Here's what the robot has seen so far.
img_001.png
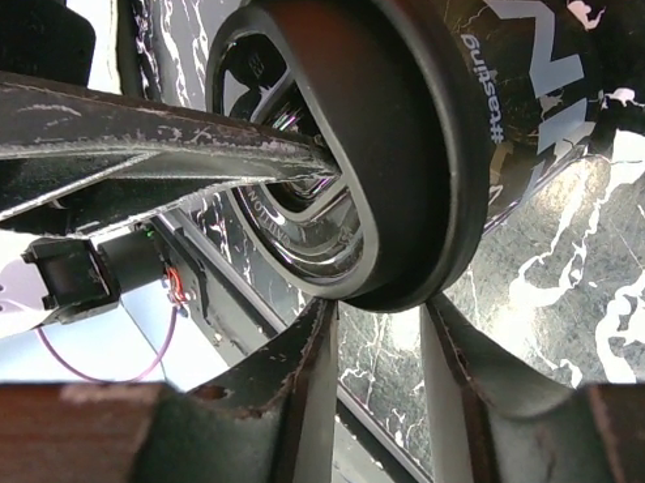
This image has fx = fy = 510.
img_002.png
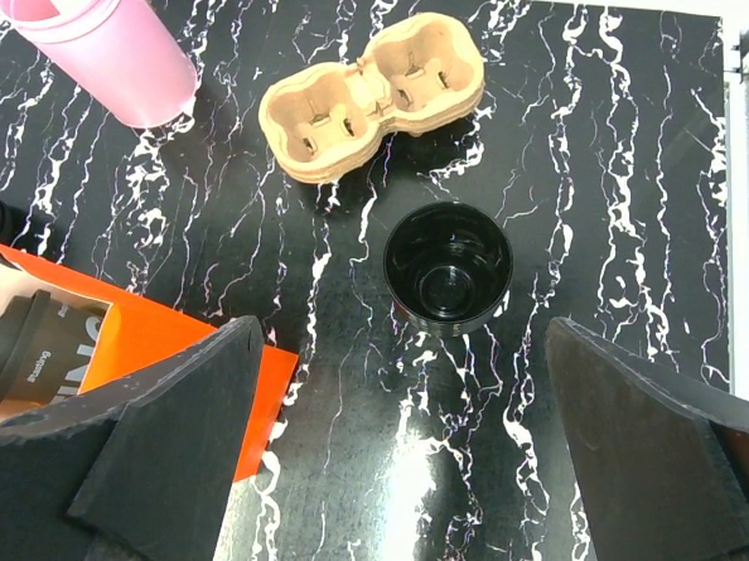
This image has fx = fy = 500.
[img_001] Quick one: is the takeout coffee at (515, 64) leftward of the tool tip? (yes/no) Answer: no
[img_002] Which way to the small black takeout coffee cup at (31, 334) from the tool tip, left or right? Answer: Going by the photo, left.
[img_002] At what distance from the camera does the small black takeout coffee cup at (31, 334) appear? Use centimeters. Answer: Its depth is about 35.6 cm.
